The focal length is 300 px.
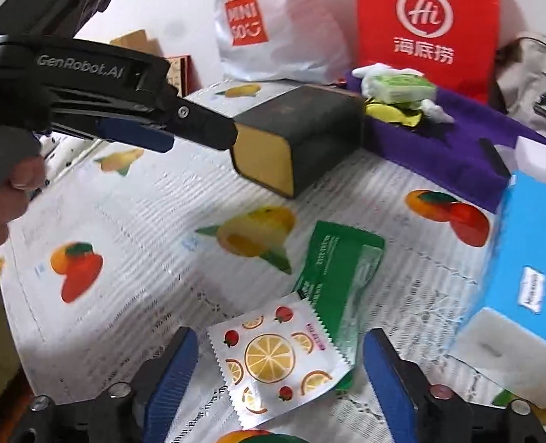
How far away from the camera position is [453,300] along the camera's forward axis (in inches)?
6.65

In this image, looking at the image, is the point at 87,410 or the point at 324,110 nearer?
the point at 87,410

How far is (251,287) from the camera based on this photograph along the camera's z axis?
19.4 cm

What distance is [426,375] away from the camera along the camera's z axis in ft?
0.437

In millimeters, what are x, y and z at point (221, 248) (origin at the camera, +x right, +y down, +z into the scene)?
(-39, 20, 223)

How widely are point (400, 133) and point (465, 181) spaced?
0.079m

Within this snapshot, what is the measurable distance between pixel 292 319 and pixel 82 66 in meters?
0.157

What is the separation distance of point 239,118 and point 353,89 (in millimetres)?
212

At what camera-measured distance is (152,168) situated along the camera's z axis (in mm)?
330

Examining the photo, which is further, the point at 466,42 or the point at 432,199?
the point at 466,42

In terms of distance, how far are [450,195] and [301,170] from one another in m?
0.145

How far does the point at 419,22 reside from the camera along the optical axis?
33.4 cm

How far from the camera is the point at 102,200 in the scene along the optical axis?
0.295 meters

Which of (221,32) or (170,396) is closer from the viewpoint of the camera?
(170,396)

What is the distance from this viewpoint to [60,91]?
0.077 m

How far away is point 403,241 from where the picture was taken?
21.1 centimetres

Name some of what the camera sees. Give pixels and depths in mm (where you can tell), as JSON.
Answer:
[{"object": "dark green box", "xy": [299, 141], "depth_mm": 223}, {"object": "green packet", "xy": [339, 273], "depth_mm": 183}, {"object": "fruit-pattern tablecloth", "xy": [179, 227], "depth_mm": 244}, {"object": "fruit-print sachet", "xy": [279, 359], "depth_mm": 142}, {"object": "blue tissue pack", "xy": [536, 280]}]

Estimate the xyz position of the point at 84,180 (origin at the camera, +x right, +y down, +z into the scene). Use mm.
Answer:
(-254, -63, 337)
